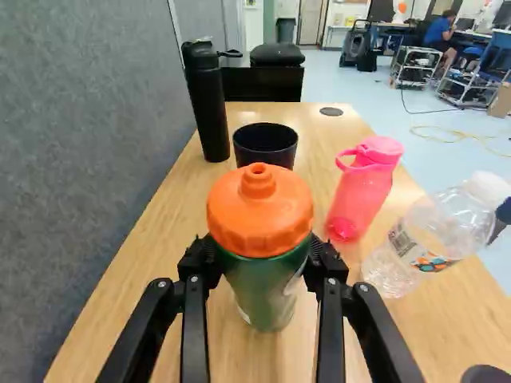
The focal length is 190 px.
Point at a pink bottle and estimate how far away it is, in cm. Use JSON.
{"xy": [364, 185], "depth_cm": 25.1}
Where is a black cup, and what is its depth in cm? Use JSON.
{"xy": [268, 143], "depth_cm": 29.9}
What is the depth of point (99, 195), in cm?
30.8
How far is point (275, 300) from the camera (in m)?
0.151
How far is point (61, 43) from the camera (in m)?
0.238
